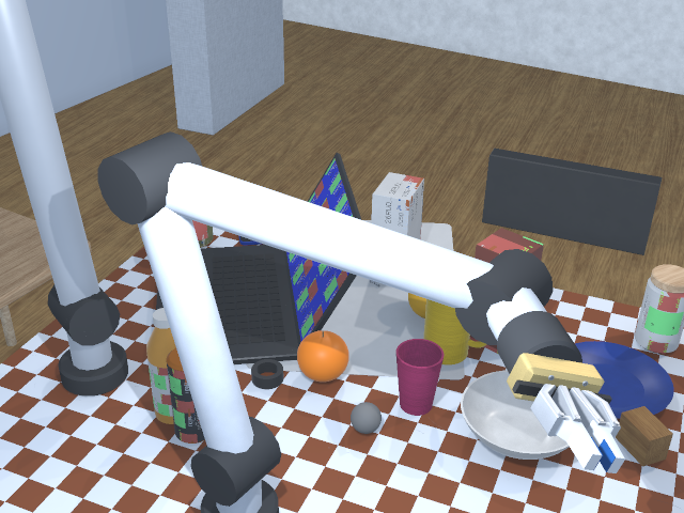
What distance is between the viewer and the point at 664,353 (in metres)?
1.330

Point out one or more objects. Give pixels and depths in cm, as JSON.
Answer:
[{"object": "block", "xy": [643, 436], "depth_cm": 111.2}, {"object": "ball", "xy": [366, 418], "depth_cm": 114.8}, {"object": "cup", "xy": [418, 378], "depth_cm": 116.1}, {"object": "jar", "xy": [662, 310], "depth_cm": 129.0}]

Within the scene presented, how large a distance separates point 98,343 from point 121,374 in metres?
0.063

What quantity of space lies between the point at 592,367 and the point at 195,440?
0.596 metres

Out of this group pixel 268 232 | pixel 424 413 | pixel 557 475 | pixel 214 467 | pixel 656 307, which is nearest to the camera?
pixel 268 232

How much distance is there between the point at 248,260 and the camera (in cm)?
153.3

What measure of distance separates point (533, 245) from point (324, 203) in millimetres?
377

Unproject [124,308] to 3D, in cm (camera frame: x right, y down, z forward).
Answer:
(-36.5, 8.7, 142.2)

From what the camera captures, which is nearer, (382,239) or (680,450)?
(382,239)

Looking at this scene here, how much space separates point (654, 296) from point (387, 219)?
440 mm

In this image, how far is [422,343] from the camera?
1204mm

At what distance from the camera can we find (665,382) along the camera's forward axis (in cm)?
125.2

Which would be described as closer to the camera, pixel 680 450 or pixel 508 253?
pixel 508 253

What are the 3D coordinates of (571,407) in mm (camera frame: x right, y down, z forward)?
(187, 123, 692)

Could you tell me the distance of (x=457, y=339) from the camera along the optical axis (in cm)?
128.1

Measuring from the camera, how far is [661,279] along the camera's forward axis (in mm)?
1279

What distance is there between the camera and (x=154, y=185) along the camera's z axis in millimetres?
815

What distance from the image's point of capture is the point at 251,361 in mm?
1296
